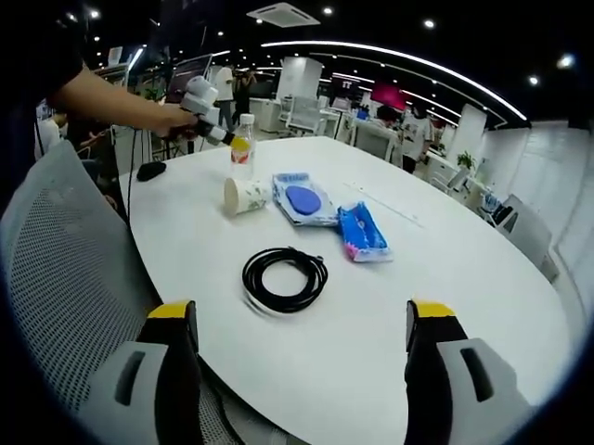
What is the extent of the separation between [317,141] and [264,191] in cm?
81.2

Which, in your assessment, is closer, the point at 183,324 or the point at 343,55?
the point at 183,324

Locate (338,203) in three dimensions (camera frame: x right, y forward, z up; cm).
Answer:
(9.7, 49.9, 4.0)

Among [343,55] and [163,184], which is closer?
[163,184]

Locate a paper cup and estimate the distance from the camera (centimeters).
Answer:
(245, 196), 34.9 centimeters

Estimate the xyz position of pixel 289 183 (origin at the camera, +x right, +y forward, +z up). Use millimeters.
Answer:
(-31, 511, 95)

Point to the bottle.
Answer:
(243,158)

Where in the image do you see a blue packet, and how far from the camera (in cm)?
[361, 233], 37.6 cm

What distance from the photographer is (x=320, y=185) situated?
57.0 cm

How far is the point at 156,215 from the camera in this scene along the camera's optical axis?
320 mm

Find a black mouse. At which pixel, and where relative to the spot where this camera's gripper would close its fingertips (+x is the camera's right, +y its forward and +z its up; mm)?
[150,171], offset (-433, 294, 191)

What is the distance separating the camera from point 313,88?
17.279 ft

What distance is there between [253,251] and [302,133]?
136.72 inches

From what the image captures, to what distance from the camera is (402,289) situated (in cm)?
29.8

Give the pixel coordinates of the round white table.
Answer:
[492, 297]

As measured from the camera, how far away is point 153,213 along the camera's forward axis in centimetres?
32.2

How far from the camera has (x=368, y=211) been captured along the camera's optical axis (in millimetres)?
391

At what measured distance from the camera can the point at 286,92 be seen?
5.167 metres

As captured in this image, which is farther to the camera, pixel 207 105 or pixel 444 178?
pixel 444 178

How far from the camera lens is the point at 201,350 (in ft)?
0.535

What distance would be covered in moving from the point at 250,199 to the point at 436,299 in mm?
407

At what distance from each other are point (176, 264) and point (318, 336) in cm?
22.7

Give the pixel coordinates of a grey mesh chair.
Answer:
(56, 278)
